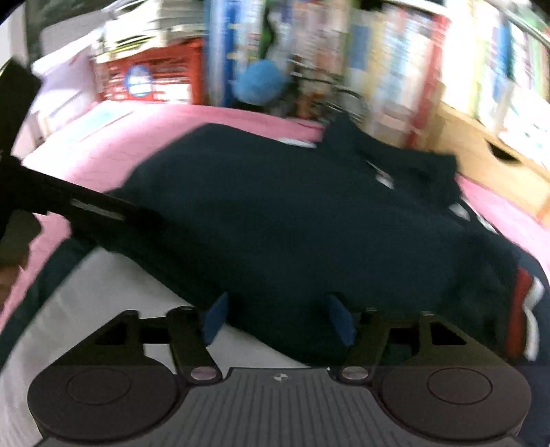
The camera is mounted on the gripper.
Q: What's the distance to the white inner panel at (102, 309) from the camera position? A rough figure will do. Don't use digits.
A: Fourteen centimetres
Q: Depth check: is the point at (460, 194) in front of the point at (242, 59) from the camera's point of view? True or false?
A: True
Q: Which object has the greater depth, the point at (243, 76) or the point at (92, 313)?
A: The point at (243, 76)
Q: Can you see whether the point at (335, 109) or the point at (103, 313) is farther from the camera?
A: The point at (335, 109)
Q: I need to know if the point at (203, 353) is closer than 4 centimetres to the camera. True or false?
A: False
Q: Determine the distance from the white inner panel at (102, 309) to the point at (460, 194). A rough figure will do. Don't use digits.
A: Thirty-three centimetres
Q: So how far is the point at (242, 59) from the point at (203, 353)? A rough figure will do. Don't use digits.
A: Forty centimetres
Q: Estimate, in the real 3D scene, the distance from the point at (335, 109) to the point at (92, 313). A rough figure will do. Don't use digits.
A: Thirty-seven centimetres
